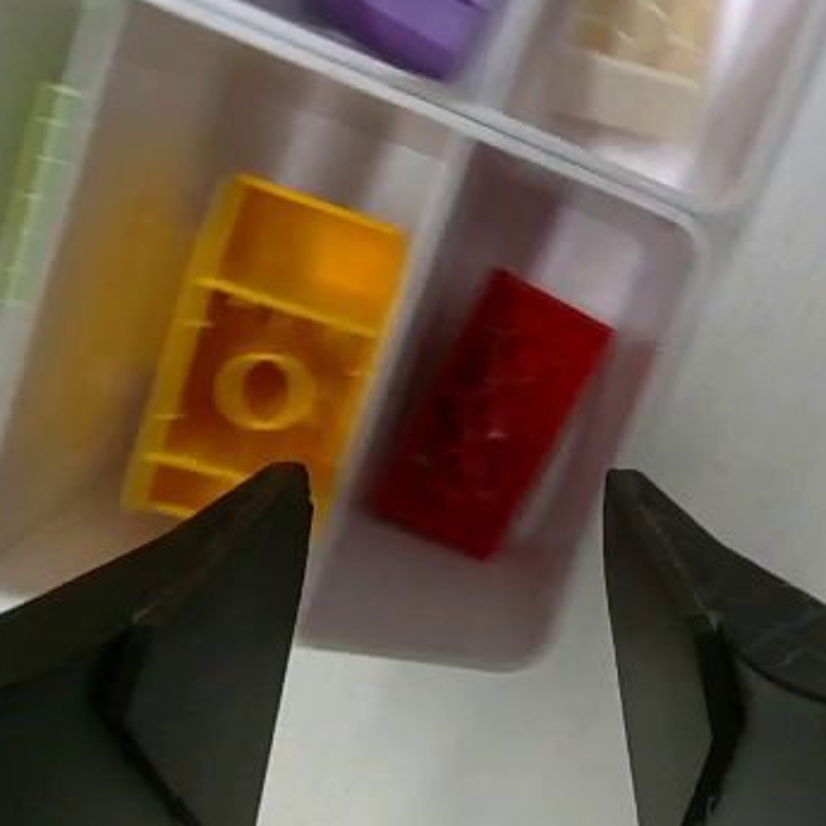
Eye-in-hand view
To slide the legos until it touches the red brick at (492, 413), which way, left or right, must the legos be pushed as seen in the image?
Right
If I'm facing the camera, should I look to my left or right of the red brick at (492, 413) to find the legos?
Right
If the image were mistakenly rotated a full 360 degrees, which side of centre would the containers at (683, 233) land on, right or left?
Right
